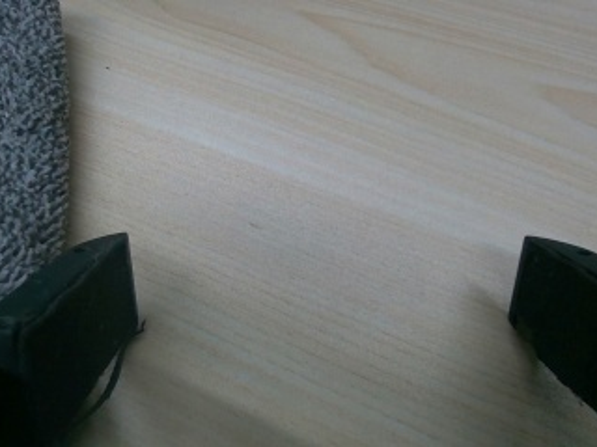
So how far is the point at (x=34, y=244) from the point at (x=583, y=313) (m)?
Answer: Roughly 0.107 m.
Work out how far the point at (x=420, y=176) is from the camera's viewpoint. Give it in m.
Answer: Roughly 0.117 m.
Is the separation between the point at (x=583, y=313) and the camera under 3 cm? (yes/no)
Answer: No.
